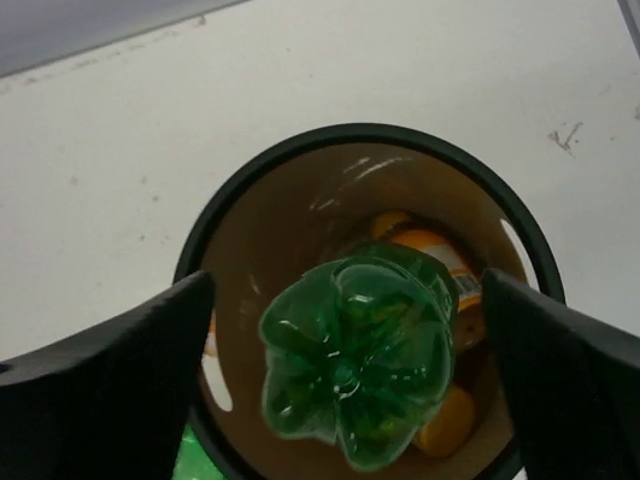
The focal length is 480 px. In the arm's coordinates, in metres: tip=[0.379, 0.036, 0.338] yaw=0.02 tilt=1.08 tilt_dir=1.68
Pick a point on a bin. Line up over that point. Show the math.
Bin: at (356, 133)
Going straight down, the gripper lands at: (408, 295)
Error right in the picture ≈ -0.010 m
Error up in the picture ≈ 0.075 m
Picture right, in the arm's axes = (cos(yaw), sin(yaw)) = (cos(0.02), sin(0.02)) = (1.000, 0.020)
Picture up, in the arm's axes = (-sin(yaw), cos(yaw)) = (-0.020, 1.000)
Move = error right × picture right + error up × picture up = -0.010 × (1.000, 0.020) + 0.075 × (-0.020, 1.000) = (-0.011, 0.075) m
Target = tip + move = (0.379, 0.036) + (-0.011, 0.075) = (0.368, 0.111) m
Length of the move = √((-0.011)² + 0.075²) = 0.076 m
Lined up to begin with (within 0.02 m)? 0.076 ≥ 0.02, so no
